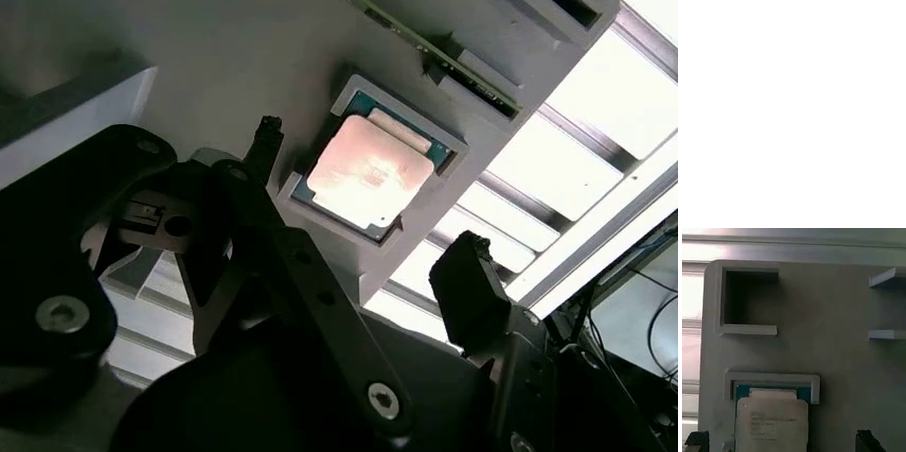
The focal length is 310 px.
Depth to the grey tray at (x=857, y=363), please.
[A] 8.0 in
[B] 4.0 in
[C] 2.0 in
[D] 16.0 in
A

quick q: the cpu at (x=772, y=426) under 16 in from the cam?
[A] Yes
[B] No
A

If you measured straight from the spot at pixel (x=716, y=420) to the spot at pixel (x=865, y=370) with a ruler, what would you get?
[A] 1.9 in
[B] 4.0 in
B

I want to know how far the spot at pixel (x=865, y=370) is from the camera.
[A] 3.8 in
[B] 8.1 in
B

